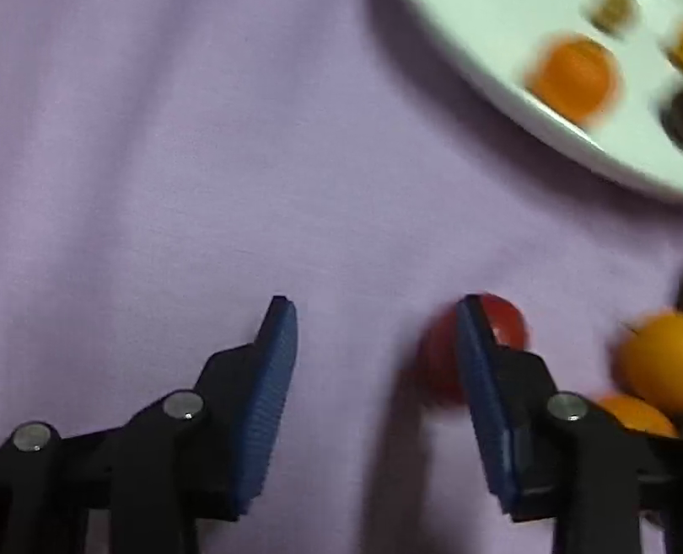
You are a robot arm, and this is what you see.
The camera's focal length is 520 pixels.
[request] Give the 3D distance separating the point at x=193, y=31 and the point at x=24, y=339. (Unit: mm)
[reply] It comes to 137 mm.
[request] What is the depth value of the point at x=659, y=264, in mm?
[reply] Close to 186 mm.
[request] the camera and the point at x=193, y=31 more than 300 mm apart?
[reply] No
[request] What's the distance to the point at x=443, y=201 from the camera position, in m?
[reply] Close to 0.179 m.
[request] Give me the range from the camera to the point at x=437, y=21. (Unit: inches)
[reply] Roughly 6.7 in from the viewpoint.
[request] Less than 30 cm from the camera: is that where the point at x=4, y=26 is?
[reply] Yes
